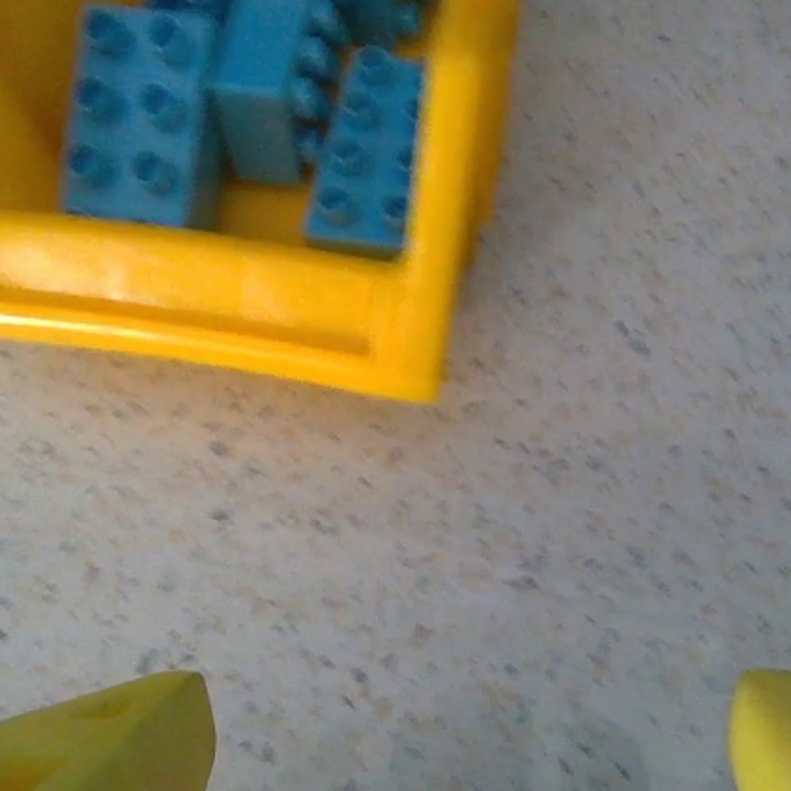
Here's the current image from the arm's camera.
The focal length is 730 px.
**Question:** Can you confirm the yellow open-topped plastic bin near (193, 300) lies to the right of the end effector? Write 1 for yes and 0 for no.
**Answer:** 0

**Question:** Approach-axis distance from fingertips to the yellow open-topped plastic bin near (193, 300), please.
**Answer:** 0.084 metres forward.

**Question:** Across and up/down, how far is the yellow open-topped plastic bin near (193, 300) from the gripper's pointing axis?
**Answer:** 0.058 metres left, 0.030 metres up.

